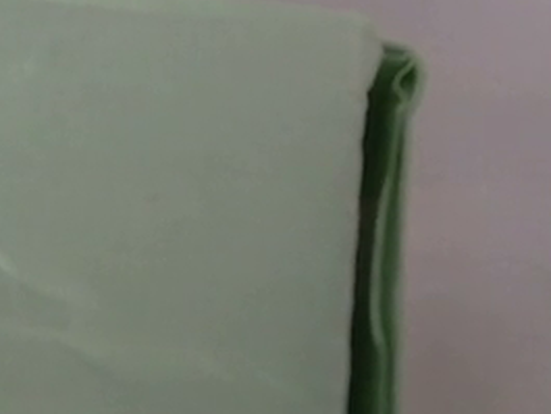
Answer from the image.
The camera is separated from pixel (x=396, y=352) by 14.3 cm.
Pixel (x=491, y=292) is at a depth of 14.3 cm.
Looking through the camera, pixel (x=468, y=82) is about 15.0 cm away.
